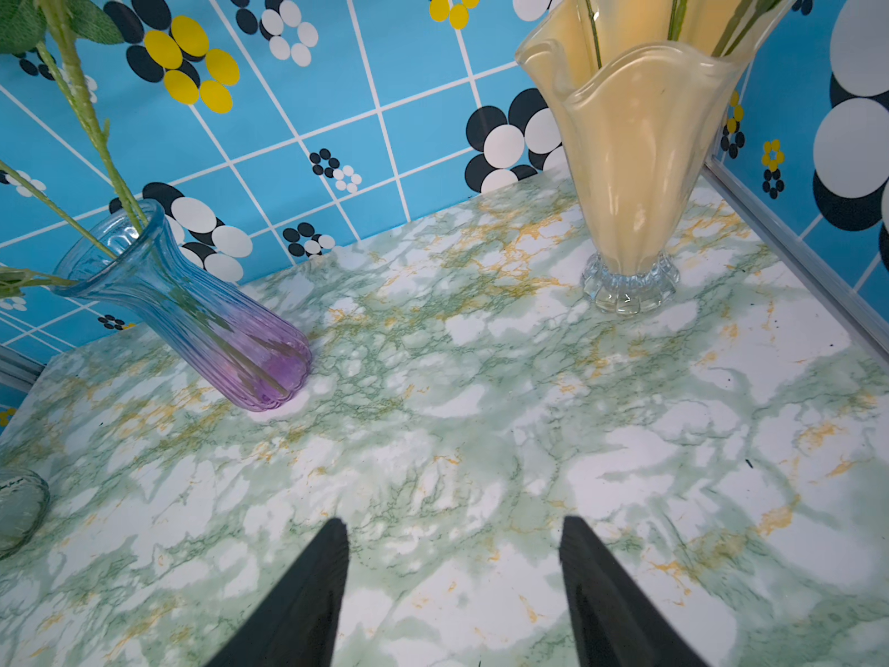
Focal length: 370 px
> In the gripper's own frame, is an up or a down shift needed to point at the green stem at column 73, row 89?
up
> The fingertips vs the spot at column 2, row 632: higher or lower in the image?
higher
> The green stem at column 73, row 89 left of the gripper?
yes
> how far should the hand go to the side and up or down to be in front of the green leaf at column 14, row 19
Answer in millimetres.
left by 312 millimetres, up by 151 millimetres
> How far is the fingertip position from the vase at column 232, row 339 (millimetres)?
354 millimetres
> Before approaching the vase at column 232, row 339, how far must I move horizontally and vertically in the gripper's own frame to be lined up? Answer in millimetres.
left by 216 millimetres, down by 90 millimetres
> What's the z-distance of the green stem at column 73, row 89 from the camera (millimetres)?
220 millimetres
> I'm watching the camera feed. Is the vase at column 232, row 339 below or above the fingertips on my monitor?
above
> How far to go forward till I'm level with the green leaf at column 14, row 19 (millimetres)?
265 millimetres
